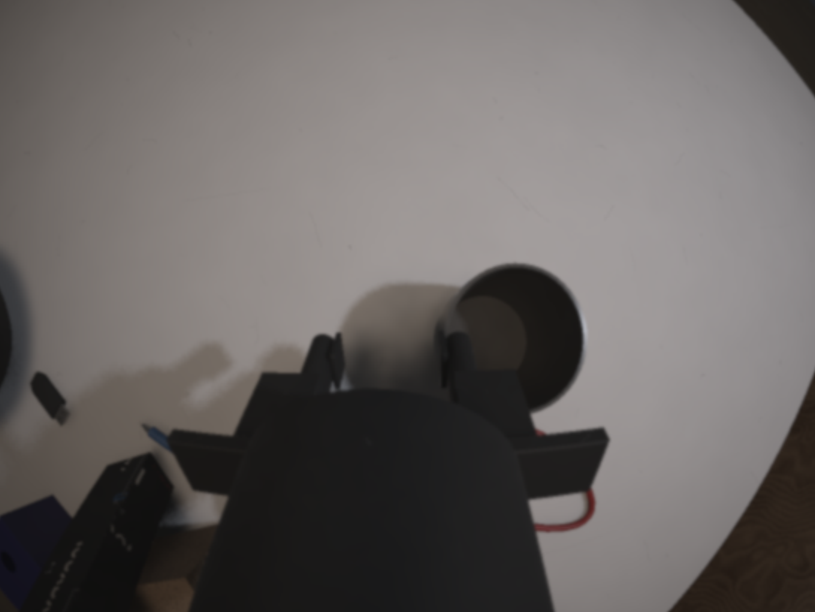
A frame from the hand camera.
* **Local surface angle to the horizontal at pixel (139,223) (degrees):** 0
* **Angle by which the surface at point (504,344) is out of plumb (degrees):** 90
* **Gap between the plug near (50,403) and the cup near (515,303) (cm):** 26
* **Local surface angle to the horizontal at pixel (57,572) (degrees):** 69
